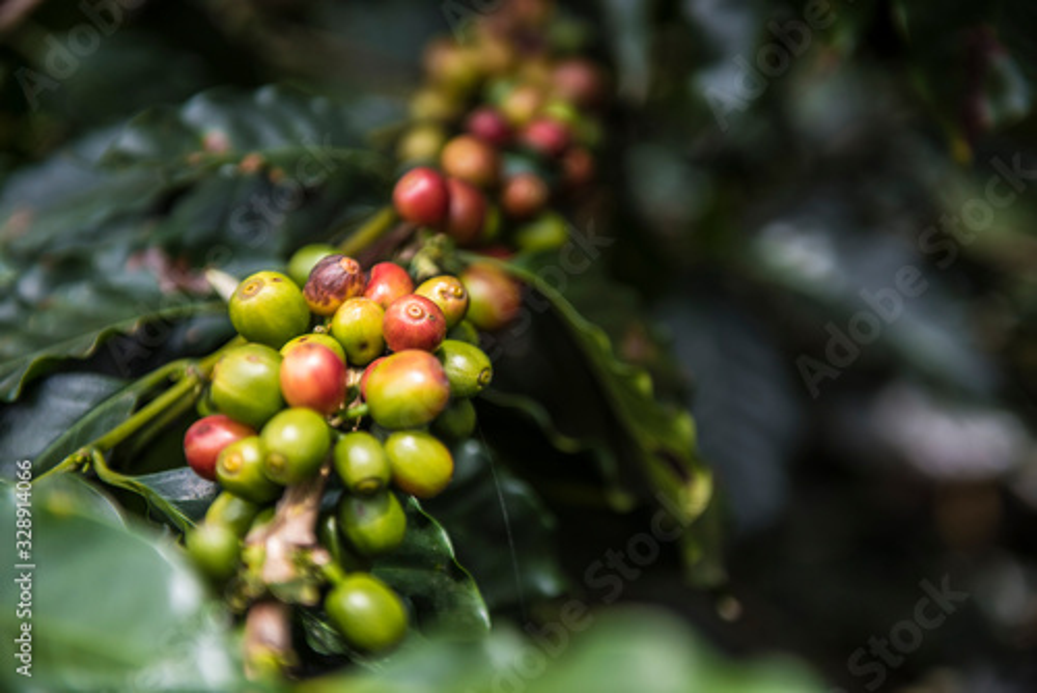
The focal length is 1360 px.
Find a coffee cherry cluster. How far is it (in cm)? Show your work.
Pixel: (343, 413)
Endpoints: (227, 579), (401, 268)
Apparent span = √((401 - 227)² + (579 - 268)²) = 356 px
Physical span ≈ 6.6 cm
Depth = focal length × physical span / apparent span = 1360 × 6.6 / 356 = 25.2 cm
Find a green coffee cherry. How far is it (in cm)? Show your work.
Pixel: (407, 389)
Endpoints: (368, 405), (444, 374)
Apparent span = √((444 - 368)² + (405 - 374)²) = 82 px
Physical span ≈ 1.5 cm
Depth = focal length × physical span / apparent span = 1360 × 1.5 / 82 = 24.9 cm
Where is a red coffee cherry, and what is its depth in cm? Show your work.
Pixel: (212, 442)
Endpoints: (189, 465), (233, 420)
Apparent span = √((233 - 189)² + (465 - 420)²) = 63 px
Physical span ≈ 1.2 cm
Depth = focal length × physical span / apparent span = 1360 × 1.2 / 63 = 25.9 cm
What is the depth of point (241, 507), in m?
0.248
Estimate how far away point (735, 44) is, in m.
0.374
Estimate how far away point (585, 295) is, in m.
0.340
